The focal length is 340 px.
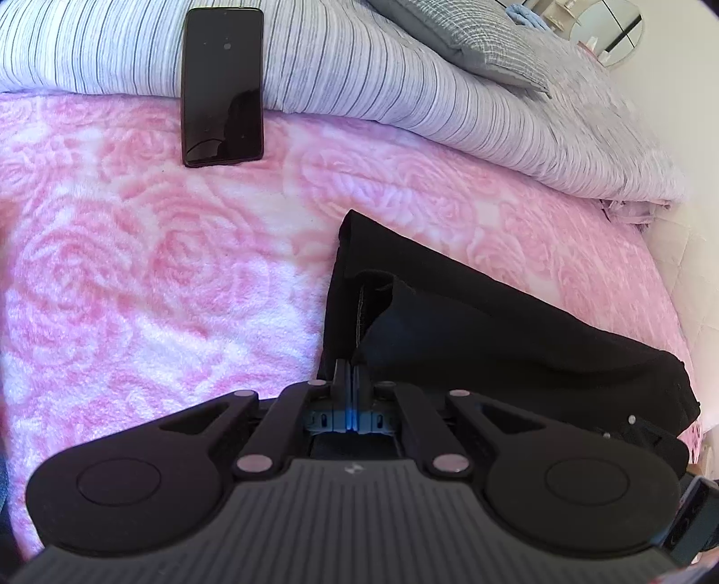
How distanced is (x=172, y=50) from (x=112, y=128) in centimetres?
8.9

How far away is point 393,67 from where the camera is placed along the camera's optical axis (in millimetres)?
300

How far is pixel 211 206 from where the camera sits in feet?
0.797

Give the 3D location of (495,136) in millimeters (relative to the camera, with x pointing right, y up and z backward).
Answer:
(200, 234, -415)

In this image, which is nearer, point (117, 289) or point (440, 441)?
point (440, 441)

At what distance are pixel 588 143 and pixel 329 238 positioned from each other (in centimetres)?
63.7

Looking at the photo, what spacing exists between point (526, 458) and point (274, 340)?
0.195m

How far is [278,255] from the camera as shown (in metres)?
0.252

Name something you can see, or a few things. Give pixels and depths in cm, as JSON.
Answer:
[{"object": "grey checked pillow", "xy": [485, 40], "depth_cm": 35.0}, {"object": "striped duvet", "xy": [404, 72], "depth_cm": 30.9}, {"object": "dark phone", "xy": [223, 85], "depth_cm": 23.6}]

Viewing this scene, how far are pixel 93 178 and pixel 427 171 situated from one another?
359 millimetres

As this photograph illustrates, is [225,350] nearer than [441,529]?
No

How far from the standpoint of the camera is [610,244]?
603 millimetres

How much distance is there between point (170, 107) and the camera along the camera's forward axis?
249mm

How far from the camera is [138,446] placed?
0.199 ft

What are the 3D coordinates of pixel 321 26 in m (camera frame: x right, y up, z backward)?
(-0.035, 0.269, -0.250)

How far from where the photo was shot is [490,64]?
369 mm

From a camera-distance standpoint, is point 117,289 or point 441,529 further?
point 117,289

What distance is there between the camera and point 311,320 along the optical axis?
244 millimetres
